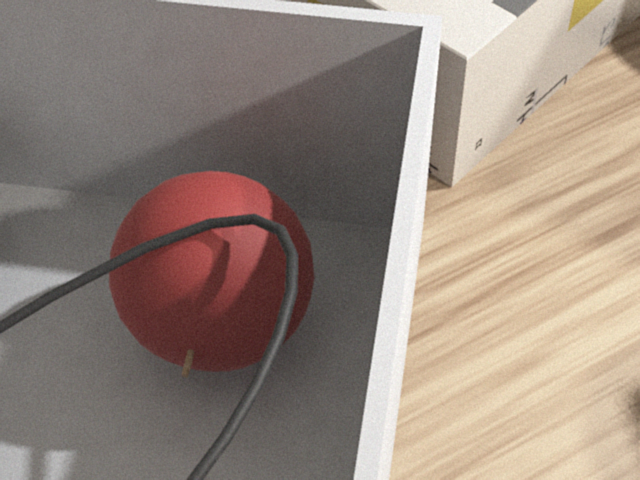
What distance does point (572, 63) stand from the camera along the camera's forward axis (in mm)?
545

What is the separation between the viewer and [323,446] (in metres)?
0.436

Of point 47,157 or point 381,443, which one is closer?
point 381,443

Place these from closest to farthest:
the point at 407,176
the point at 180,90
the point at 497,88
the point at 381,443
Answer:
the point at 381,443 < the point at 407,176 < the point at 180,90 < the point at 497,88

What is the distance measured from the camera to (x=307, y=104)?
445 mm

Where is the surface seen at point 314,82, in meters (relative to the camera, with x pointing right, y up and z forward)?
(-0.002, 0.059, 0.435)

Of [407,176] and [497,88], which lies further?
[497,88]

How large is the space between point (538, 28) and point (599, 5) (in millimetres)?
57

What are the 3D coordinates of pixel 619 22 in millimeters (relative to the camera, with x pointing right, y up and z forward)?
(146, 106, 564)

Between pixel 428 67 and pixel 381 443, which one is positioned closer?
pixel 381 443

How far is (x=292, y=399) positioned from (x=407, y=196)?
0.406 ft

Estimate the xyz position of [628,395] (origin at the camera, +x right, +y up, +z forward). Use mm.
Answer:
(120, -61, 451)

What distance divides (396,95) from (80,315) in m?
0.158

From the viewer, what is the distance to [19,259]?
491 mm

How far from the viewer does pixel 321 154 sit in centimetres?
46.7

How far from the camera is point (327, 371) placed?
1.495ft

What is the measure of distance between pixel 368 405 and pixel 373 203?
0.184 m

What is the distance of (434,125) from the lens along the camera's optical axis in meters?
0.495

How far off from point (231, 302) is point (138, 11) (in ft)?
0.368

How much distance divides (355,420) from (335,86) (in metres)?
0.128

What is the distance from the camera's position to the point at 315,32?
415 mm

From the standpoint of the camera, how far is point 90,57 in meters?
0.444

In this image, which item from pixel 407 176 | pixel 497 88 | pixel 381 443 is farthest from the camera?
pixel 497 88
